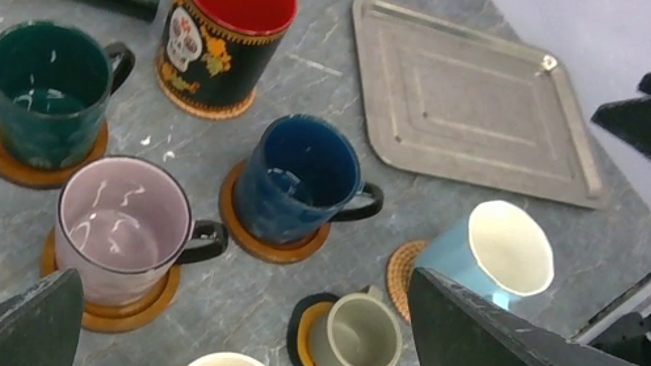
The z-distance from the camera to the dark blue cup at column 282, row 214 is 46 cm.
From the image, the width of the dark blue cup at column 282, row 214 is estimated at 11 cm.
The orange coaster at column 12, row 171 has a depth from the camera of 45 cm.
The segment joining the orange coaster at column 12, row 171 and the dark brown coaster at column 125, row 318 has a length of 15 cm.
